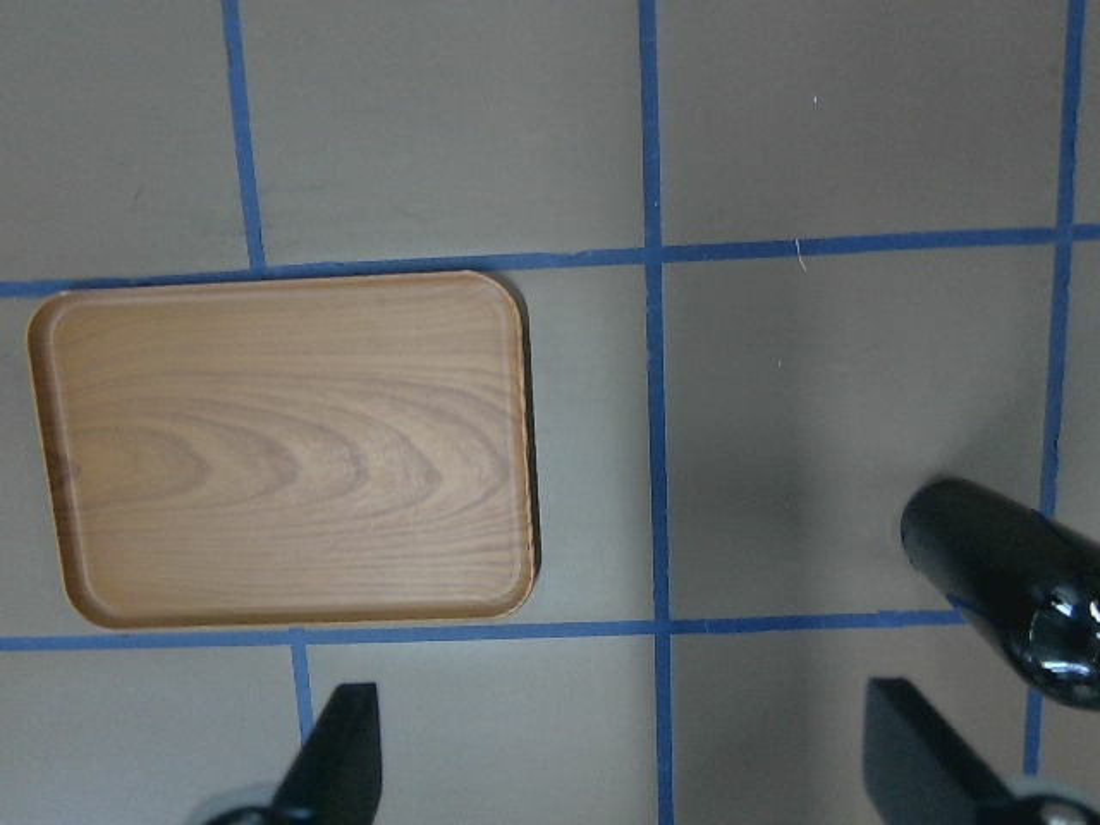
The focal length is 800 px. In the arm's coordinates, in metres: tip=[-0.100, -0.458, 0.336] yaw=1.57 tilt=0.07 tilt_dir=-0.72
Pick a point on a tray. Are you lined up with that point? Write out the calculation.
Tray: at (277, 451)
Going straight down, the gripper lands at: (599, 420)
Gap right in the picture ~ -0.206 m
Gap up in the picture ~ -0.019 m
Picture right, in the arm's axes = (cos(yaw), sin(yaw)) = (cos(1.57), sin(1.57)) = (0.001, 1.000)
Picture up, in the arm's axes = (-sin(yaw), cos(yaw)) = (-1.000, 0.001)
Move = gap right * picture right + gap up * picture up = -0.206 * (0.001, 1.000) + (-0.019) * (-1.000, 0.001) = (0.019, -0.206) m
New position = tip + move = (-0.100, -0.458) + (0.019, -0.206) = (-0.081, -0.664) m
Length of the move = sqrt(0.019**2 + (-0.206)**2) = 0.207 m
Lined up (within 0.02 m)? 0.207 >= 0.02, so no
